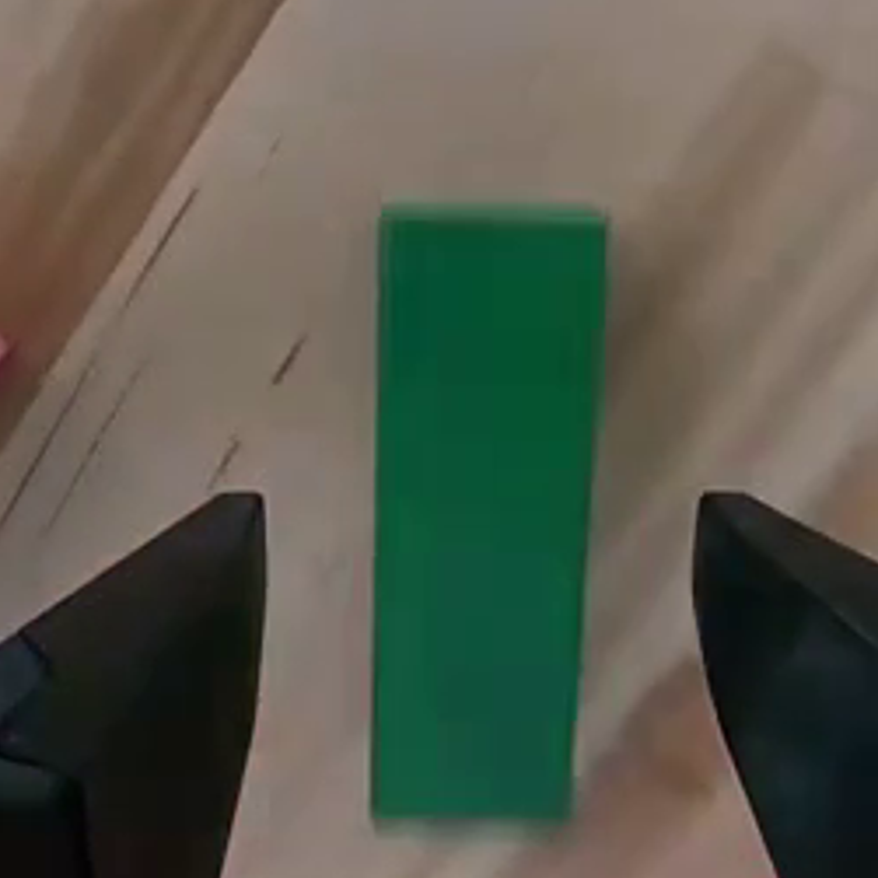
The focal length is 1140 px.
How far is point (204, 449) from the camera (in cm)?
14.3
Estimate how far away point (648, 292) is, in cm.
13.8
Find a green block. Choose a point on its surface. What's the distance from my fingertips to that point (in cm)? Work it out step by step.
Where the fingertips would meet: pixel (493, 550), depth ≈ 11.0 cm
Green block: pixel (487, 515), depth ≈ 13.3 cm
Forward = object depth - fingertip depth = 13.3 - 11.0 = 2.3 cm
Right of the fingertips ≈ 0.2 cm
Down from the fingertips ≈ 0.0 cm
Total distance = sqrt(forward^2 + right^2 + down^2) = sqrt(2.3^2 + 0.2^2 + 0.0^2) = 2.3 cm
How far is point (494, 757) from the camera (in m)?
0.141
